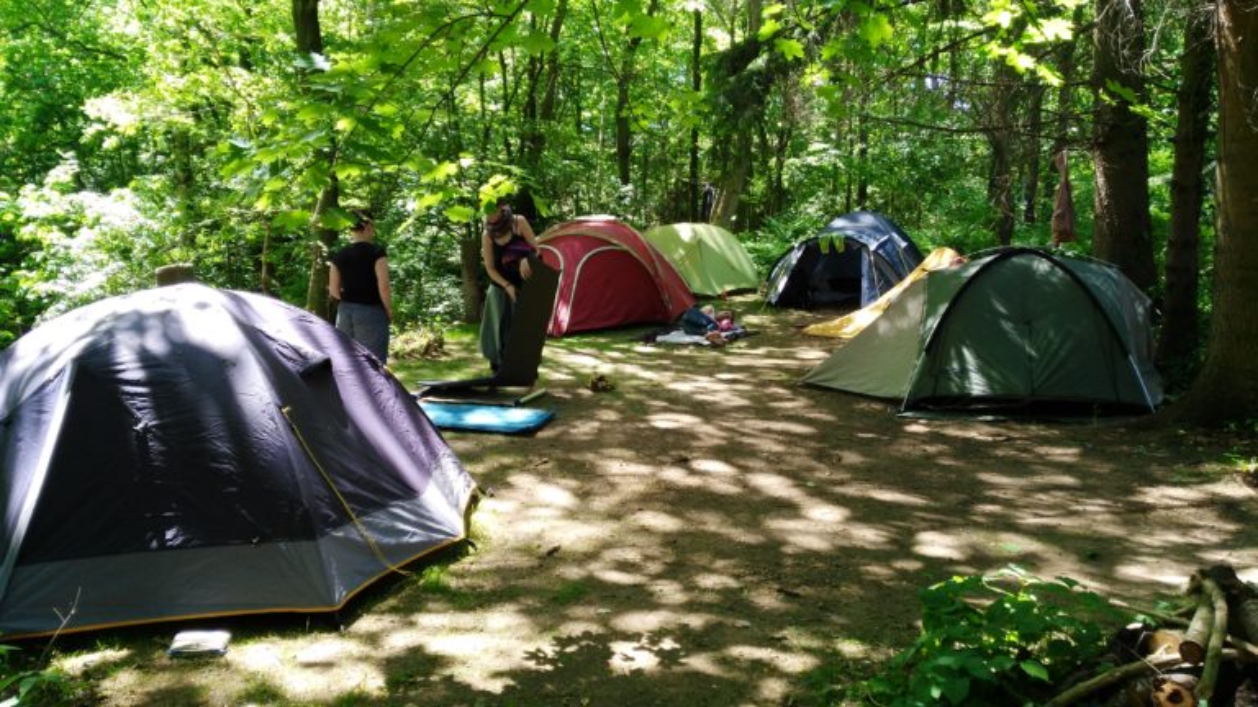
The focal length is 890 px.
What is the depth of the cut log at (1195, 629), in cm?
261.1
